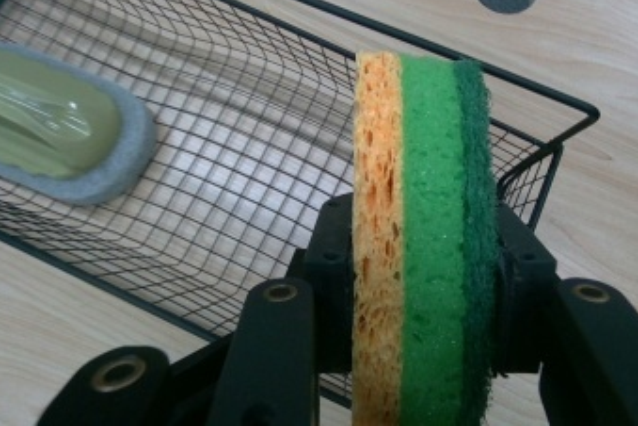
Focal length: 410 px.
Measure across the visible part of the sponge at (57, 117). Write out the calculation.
Actual span ≈ 7.6 cm
Endpoints: (30, 186), (77, 69)
Span in pixels = √((77 − 30)² + (186 − 69)²) = 126 px
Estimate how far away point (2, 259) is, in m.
0.247
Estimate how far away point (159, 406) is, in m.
0.054
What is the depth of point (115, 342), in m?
0.238
